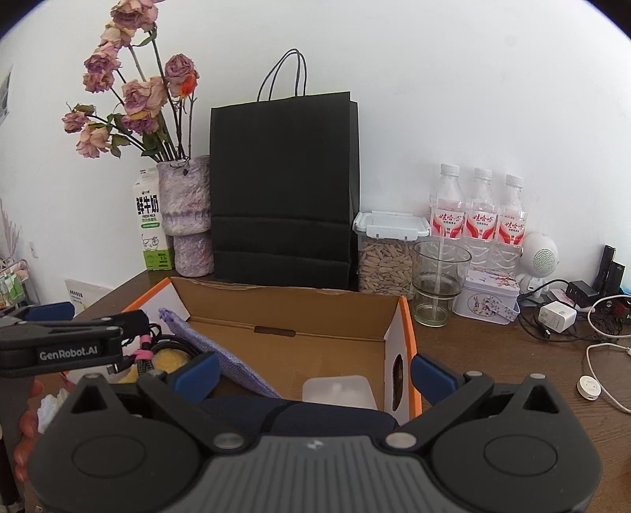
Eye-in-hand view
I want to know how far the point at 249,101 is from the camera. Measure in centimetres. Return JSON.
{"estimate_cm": 49.1}

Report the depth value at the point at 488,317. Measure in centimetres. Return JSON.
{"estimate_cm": 41.0}

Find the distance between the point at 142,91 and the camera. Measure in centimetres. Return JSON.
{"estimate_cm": 32.5}

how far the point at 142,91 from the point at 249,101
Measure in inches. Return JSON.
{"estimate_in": 8.9}

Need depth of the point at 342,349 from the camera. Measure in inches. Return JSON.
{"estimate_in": 14.5}

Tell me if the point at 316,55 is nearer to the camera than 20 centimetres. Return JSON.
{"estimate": false}

